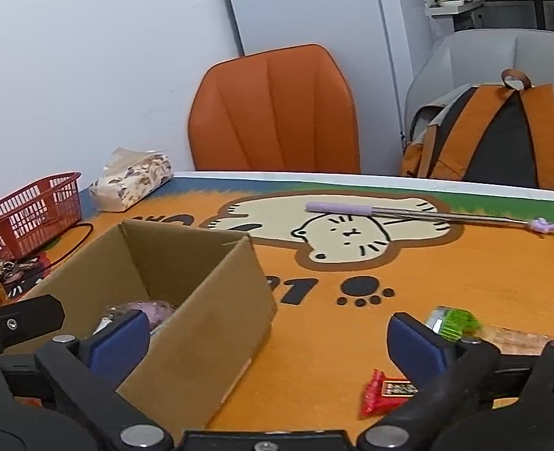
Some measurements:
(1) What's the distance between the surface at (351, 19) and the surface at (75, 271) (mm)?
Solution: 1001 mm.
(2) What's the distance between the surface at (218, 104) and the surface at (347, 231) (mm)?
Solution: 799 mm.
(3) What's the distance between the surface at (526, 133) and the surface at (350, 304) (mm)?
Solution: 528 mm.
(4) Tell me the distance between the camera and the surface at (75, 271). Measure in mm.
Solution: 338 mm.
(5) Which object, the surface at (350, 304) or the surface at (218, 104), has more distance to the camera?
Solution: The surface at (218, 104).
